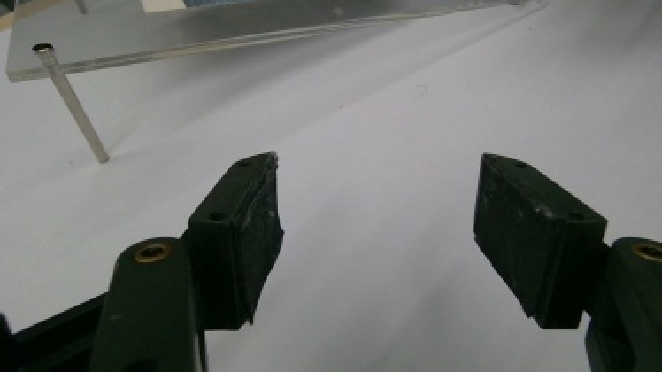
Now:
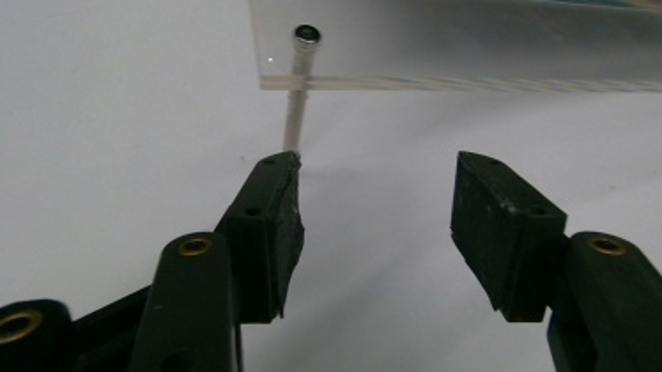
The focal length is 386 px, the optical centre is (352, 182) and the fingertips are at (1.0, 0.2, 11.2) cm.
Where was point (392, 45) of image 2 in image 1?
[131, 45]
